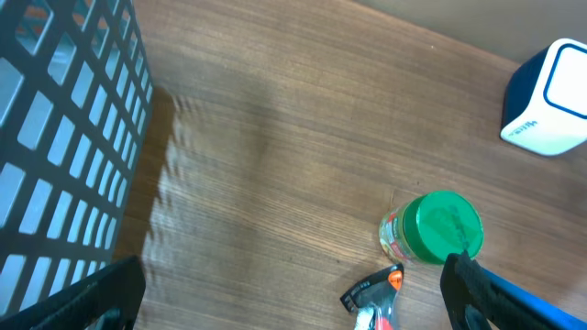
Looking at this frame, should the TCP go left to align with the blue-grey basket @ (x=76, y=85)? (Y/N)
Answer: Y
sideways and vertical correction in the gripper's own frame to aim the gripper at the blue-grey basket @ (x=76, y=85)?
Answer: Go 12 centimetres to the left and 4 centimetres up.
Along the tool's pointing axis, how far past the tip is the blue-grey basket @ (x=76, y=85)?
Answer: Close to 10 centimetres.
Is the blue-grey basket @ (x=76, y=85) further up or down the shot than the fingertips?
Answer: The blue-grey basket @ (x=76, y=85) is further up in the shot.
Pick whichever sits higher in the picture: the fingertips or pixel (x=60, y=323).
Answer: In the picture, the fingertips appear higher than pixel (x=60, y=323).
